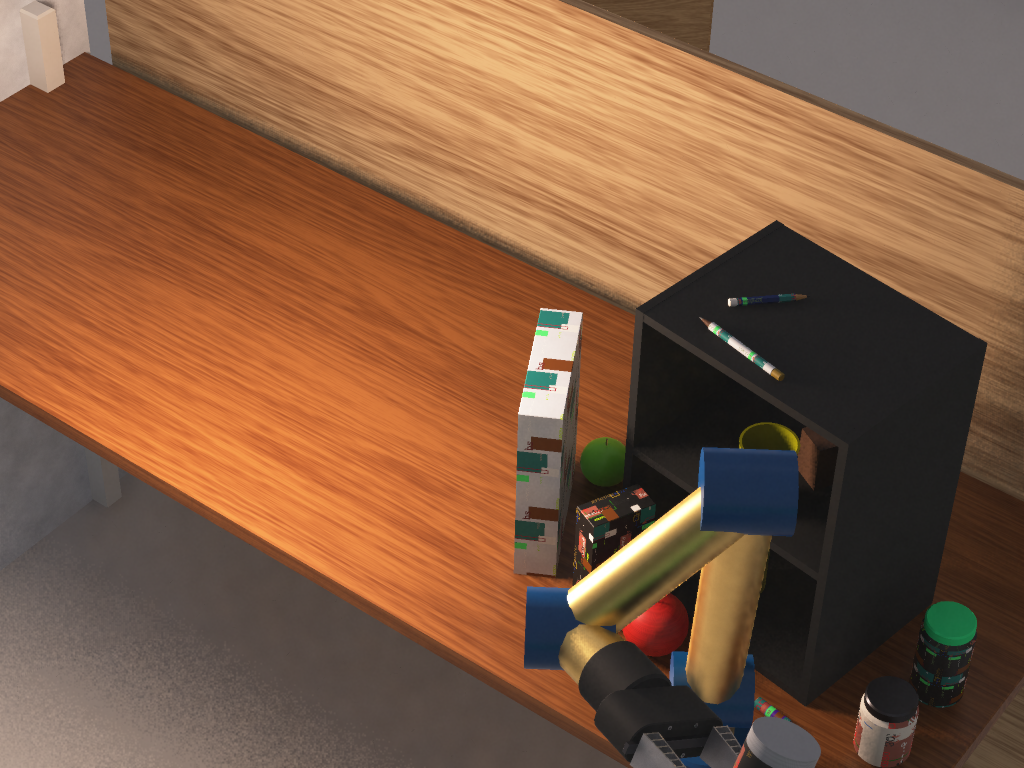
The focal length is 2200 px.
By my estimate, the spot at (3,495) is 3.99 m from the camera.
The scene depth at the jar at (943,654) is 2.56 m.
From the viewpoint of this photo, the pen at (744,350) is 2.45 m away.
The distance between the lens and the spot at (687,307) is 2.51 m.
The camera is separated from the box at (547,442) by 2.63 m.
